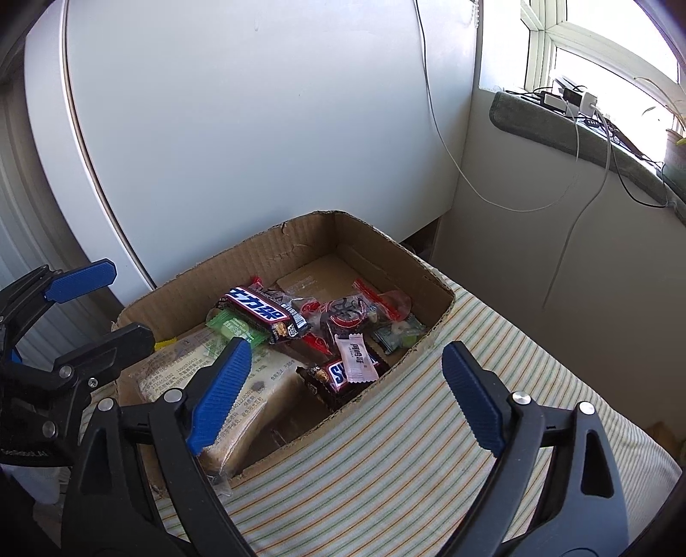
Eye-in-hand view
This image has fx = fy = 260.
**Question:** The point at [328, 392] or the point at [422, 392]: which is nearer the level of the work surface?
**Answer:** The point at [422, 392].

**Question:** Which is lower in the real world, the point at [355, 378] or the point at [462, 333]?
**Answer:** The point at [462, 333].

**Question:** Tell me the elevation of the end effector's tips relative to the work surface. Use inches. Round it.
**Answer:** 4 inches.

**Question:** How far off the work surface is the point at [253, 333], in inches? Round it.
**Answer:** 2 inches.

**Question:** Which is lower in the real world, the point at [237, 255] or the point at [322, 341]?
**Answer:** The point at [322, 341].

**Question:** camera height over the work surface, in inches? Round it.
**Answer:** 8 inches.

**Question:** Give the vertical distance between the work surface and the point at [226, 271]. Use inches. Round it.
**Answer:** 2 inches.

